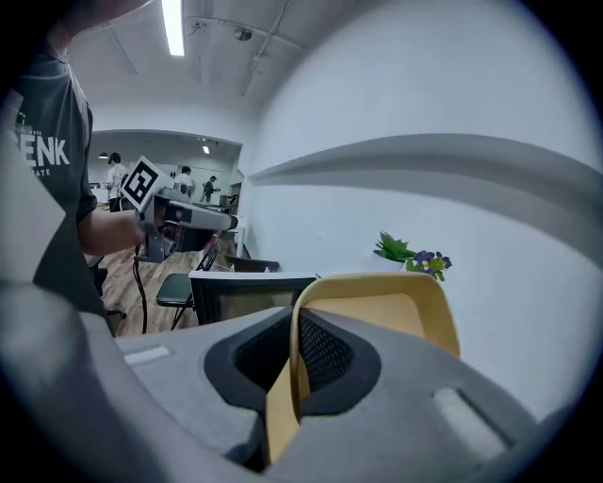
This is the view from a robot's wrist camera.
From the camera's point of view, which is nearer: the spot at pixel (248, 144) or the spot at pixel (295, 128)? The spot at pixel (295, 128).
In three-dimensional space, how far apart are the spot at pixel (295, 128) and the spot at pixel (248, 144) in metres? Approx. 2.00 m.
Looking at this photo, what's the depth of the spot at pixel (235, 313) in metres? Approx. 0.38 m.
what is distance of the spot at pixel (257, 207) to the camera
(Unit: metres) Approx. 2.23 m.
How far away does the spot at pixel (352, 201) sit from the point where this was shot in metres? Approx. 0.71 m.
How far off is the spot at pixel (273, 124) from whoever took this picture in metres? Approx. 1.44 m.
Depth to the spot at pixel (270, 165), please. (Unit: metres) Approx. 1.37 m.
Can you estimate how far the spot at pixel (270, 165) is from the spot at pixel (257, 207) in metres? Approx. 0.98 m.
